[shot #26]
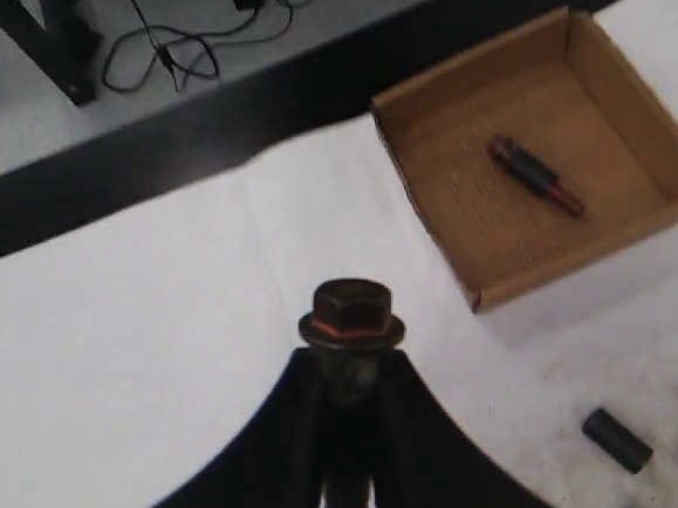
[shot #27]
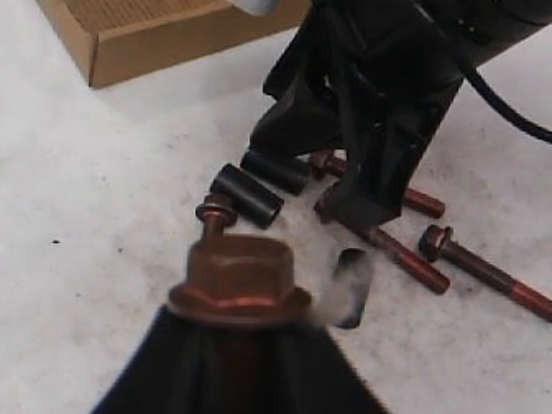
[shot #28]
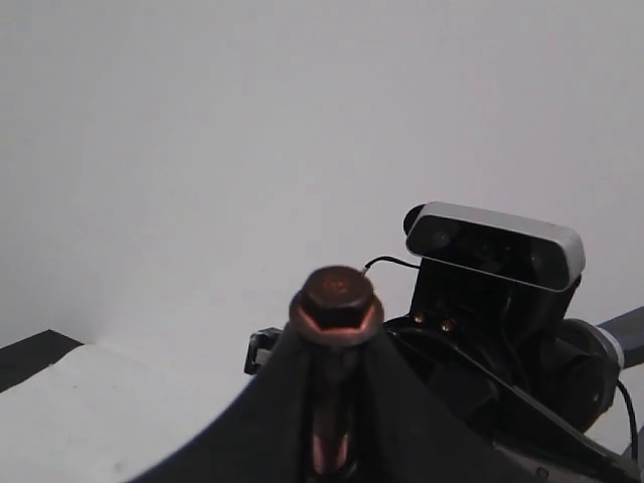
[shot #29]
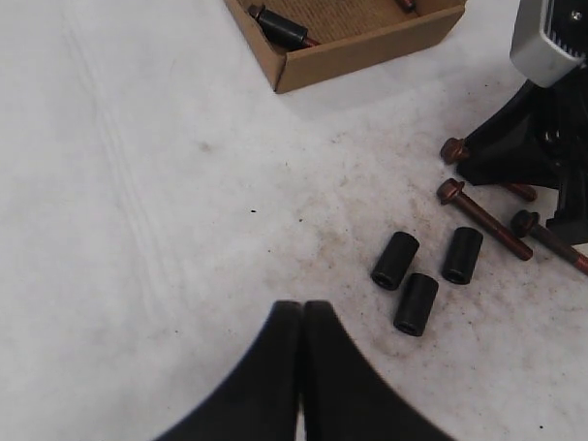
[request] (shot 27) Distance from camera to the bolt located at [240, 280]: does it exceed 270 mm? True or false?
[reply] false
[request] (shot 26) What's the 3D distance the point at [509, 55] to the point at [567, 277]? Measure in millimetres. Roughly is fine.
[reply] 159
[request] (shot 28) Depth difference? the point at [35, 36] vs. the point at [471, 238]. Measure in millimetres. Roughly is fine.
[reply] 454
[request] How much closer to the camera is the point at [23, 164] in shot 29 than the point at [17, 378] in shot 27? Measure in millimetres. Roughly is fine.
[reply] 43
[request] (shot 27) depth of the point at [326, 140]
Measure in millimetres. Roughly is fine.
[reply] 352
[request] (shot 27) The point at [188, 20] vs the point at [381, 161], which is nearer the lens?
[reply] point at [381, 161]
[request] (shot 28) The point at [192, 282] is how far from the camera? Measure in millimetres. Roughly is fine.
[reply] 701
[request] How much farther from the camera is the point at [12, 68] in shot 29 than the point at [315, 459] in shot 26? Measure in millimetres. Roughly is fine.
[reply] 220
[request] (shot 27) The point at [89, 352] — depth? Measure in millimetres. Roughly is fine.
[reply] 342
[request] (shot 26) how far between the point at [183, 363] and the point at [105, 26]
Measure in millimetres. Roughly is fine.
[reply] 1382
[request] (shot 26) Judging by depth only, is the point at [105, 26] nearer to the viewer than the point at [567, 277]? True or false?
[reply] false
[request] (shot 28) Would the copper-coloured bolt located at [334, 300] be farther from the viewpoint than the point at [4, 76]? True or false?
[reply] false
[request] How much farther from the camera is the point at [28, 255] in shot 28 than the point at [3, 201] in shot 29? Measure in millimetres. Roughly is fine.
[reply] 475
